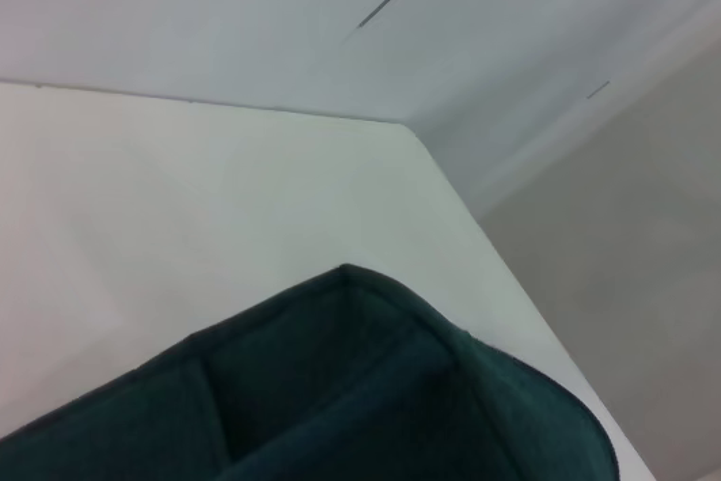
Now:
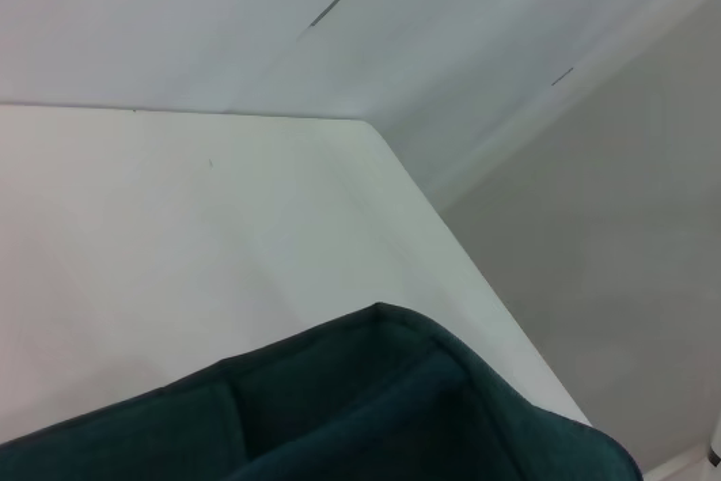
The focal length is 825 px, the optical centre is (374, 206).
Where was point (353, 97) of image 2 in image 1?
[395, 100]
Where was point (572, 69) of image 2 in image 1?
[609, 84]
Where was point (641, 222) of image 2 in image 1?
[674, 239]
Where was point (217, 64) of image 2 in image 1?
[269, 60]
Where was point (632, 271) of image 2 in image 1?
[663, 288]
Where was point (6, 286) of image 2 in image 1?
[72, 255]
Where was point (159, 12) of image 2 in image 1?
[220, 6]
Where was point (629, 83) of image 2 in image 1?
[665, 100]
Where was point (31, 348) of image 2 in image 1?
[95, 314]
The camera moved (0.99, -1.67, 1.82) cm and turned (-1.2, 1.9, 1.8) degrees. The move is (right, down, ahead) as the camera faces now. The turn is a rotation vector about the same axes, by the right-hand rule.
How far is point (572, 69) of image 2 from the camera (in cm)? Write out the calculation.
Same point in image 1: (609, 84)
Lens distortion: small
Without the rotation = (609, 84) rotated by (1.2, -1.9, -1.8) degrees = (576, 61)
Disparity in y = 61 - 69 = -8 px, too small to triangulate
Depth by eye ≈ 123.3 cm
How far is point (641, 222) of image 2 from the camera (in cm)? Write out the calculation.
Same point in image 1: (674, 239)
Lens distortion: small
Without the rotation = (674, 239) rotated by (1.2, -1.9, -1.8) degrees = (644, 213)
Disparity in y = 213 - 222 = -9 px, too small to triangulate
Depth by eye ≈ 151.6 cm
